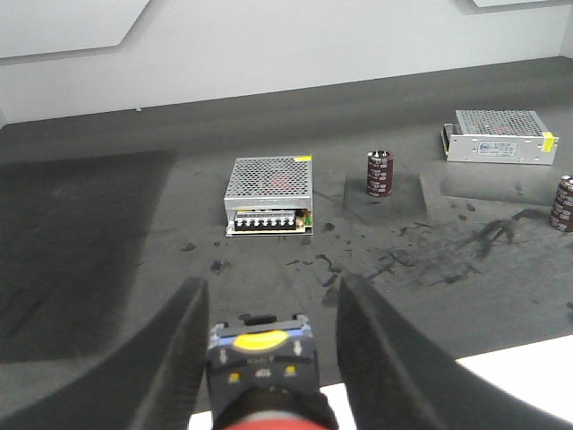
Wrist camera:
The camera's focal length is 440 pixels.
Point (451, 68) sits 100.6 cm from the camera.
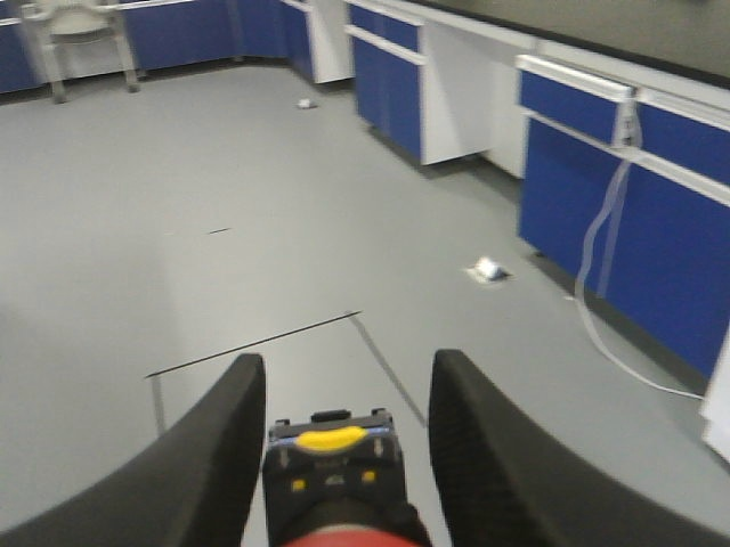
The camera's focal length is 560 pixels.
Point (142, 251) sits 215.2 cm from the camera.
